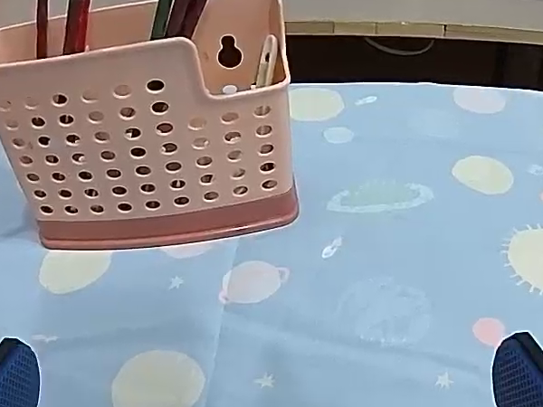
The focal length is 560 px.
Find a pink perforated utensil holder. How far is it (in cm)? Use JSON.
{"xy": [124, 141], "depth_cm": 32.2}
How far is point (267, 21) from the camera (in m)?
0.345
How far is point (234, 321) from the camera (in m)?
0.320
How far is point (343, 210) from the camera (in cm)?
38.3
